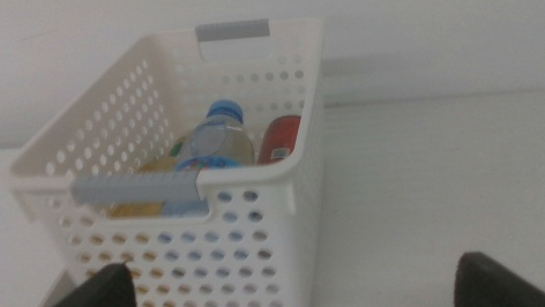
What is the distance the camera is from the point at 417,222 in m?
0.443

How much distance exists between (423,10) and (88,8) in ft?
1.238

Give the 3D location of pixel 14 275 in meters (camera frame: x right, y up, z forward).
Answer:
(-0.227, -0.107, 0.466)

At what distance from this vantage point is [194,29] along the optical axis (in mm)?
510

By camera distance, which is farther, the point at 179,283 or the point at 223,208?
the point at 179,283

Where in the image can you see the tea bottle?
(147, 167)

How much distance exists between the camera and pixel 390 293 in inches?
15.03

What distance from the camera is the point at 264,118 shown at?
0.551m

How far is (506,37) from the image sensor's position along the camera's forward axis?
576 millimetres

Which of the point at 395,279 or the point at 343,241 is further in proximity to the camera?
the point at 343,241

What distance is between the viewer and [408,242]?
423 millimetres

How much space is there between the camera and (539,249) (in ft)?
1.293

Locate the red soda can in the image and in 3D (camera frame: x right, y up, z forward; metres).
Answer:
(281, 139), at (0.008, 0.013, 0.468)

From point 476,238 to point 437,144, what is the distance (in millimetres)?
145

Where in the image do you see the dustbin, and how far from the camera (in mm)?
[256, 236], 307 mm

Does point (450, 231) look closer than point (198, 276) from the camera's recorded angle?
No

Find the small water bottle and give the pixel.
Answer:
[213, 139]

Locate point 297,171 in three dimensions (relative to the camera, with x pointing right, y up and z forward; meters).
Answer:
(0.013, -0.010, 0.279)

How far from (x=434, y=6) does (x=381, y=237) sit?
0.279 m

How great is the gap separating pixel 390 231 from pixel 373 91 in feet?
0.799

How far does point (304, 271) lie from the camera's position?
1.141ft
